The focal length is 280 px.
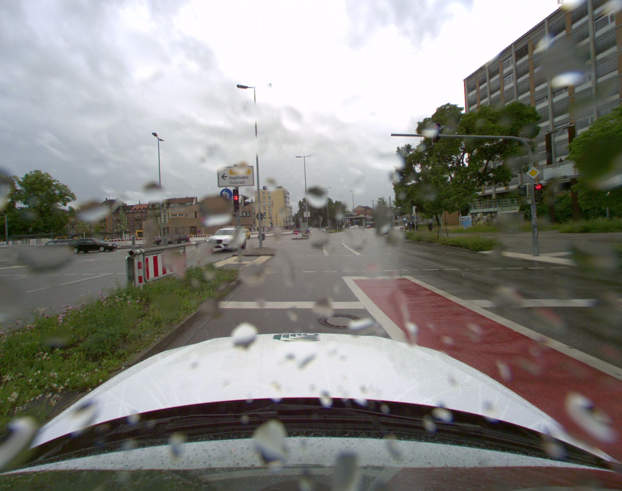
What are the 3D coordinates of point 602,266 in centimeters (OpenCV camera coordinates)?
(919, 62, 963)

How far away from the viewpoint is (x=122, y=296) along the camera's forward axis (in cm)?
571

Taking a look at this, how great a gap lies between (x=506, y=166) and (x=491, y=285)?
1667 inches

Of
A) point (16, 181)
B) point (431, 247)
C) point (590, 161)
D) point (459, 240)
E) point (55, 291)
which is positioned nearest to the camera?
point (55, 291)

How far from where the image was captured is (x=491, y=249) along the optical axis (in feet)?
53.7

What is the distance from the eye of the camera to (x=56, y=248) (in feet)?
100

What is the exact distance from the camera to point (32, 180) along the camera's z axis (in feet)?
219

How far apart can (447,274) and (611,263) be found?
5.15 metres

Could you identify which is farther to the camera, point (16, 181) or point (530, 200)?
point (16, 181)

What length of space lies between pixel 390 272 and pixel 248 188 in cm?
768

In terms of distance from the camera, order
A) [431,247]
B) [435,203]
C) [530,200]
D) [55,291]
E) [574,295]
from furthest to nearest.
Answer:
[530,200] → [435,203] → [431,247] → [55,291] → [574,295]

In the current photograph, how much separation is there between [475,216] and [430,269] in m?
30.1

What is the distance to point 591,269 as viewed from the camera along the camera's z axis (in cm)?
979

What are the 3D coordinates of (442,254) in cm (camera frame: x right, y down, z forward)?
(671, 42, 1508)

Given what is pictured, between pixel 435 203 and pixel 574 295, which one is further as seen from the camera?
pixel 435 203

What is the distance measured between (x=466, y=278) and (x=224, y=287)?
665cm

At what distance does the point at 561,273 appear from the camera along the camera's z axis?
884 cm

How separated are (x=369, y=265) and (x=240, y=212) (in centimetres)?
5599

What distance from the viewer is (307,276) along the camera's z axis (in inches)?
351

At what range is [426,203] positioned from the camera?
22.7 metres

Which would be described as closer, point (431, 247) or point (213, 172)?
point (213, 172)

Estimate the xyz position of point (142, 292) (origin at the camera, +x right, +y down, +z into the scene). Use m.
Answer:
(-3.68, 1.02, 5.96)

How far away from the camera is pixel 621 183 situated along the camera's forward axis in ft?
58.0
